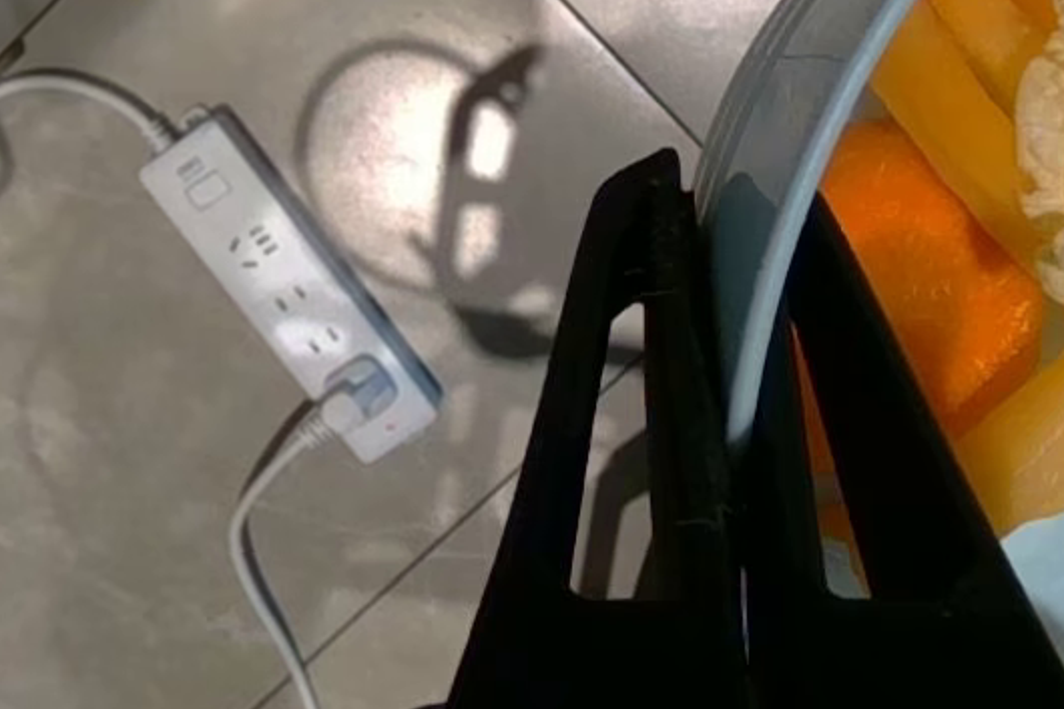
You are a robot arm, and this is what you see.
How wide do my fingers need to spread to hold the white power strip located at (286, 280)?
2.4 inches.

How long would the white power strip located at (286, 280) be if I held it up to a ruler?
8.2 inches.

